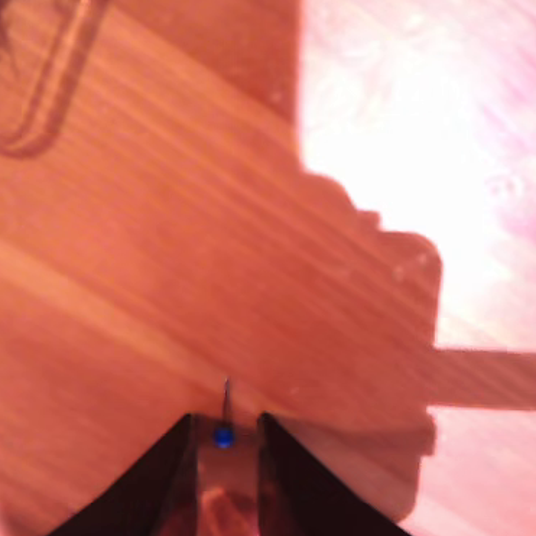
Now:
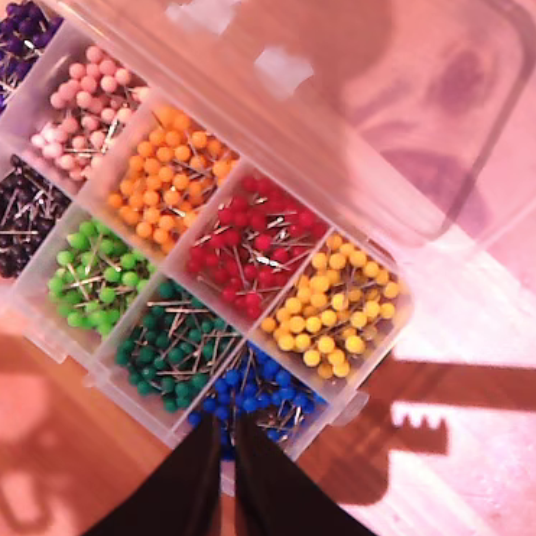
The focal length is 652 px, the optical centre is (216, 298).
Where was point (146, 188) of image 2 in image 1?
out of view
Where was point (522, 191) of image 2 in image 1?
out of view
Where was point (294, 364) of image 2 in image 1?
out of view
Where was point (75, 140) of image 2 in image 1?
out of view
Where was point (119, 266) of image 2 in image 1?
out of view
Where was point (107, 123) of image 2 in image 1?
out of view
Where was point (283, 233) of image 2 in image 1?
out of view
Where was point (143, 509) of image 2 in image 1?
on the gripper
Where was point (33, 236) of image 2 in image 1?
out of view
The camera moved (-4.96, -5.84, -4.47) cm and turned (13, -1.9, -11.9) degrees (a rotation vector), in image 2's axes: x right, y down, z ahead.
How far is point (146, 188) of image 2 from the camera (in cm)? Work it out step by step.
Same point in image 1: out of view, so can't triangulate
Depth ≈ 15.7 cm
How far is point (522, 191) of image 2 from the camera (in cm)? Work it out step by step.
Same point in image 1: out of view, so can't triangulate
Depth ≈ 15.1 cm
